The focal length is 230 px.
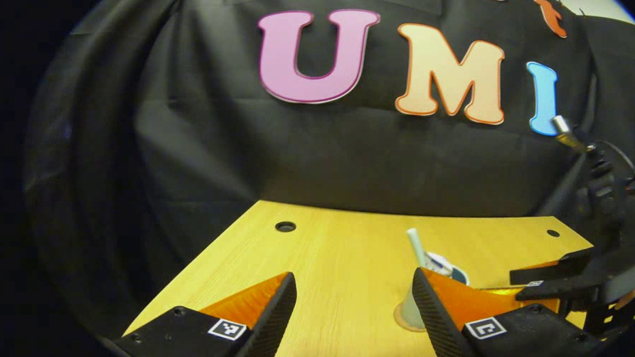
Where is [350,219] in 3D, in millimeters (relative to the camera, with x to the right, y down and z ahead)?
(90, 131, 625)

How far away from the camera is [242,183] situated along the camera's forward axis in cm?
65.0

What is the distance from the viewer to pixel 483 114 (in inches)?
19.86

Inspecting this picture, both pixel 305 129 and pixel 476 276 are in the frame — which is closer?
pixel 476 276

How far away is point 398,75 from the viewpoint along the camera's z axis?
503 mm

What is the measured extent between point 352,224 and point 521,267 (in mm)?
471

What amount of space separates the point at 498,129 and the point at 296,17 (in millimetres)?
694

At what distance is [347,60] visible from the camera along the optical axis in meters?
0.496

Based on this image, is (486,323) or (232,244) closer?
(486,323)

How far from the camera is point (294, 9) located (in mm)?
456

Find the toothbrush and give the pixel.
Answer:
[416, 246]

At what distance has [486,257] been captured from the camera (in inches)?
16.02

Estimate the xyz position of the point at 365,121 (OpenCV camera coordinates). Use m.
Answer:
(0.119, -0.165, 0.558)

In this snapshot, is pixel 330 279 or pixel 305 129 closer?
pixel 330 279

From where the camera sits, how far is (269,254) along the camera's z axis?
0.450 metres

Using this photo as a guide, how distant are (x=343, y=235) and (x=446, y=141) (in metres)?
0.404

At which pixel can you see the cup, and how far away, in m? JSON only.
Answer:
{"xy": [408, 305], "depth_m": 0.269}

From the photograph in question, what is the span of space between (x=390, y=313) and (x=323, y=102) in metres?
0.539

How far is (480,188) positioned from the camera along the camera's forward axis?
0.583 metres
